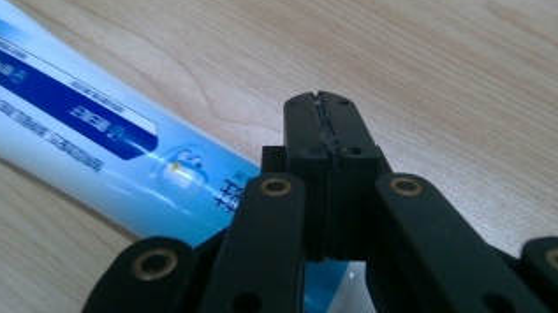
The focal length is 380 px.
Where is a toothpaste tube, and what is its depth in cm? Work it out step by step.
Pixel: (7, 88)
Edges: (44, 179), (111, 78)
Size in pixels = √((111 - 44)² + (179 - 78)²) = 121 px
Real size ≈ 3.9 cm
Distance = focal length · real size / size in pixels = 380 · 3.9 / 121 = 12.2 cm
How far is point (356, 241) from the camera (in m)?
0.080
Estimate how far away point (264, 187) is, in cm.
7.3
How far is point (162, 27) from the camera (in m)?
0.168
